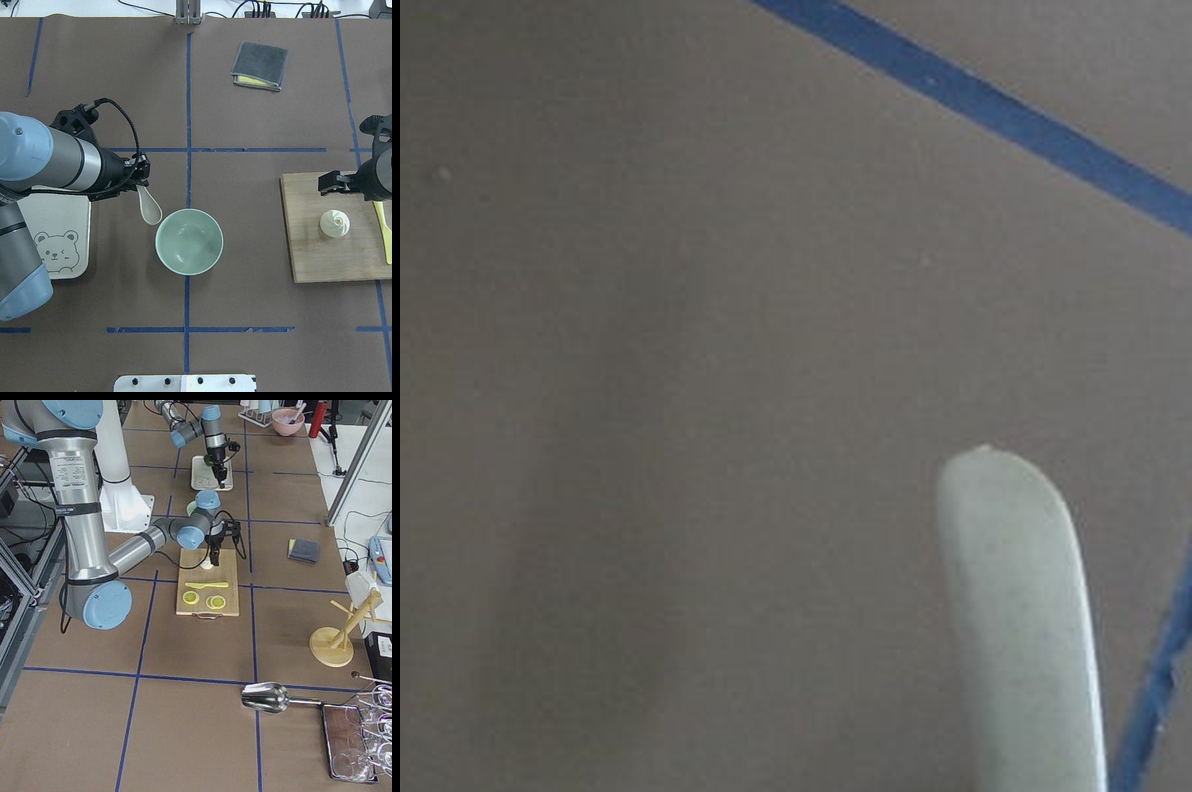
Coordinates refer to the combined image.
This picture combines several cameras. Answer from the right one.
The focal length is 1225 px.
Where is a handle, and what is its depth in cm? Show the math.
Location: (1021, 653)
Opposite edges: (963, 675), (1094, 655)
Apparent size = √((1094 - 963)² + (675 - 655)²) = 133 px
True size ≈ 1.6 cm
Distance = focal length × true size / apparent size = 1225 × 1.6 / 133 = 14.7 cm
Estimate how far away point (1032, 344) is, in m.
0.290
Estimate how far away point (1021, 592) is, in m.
0.145
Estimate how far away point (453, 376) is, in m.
0.239
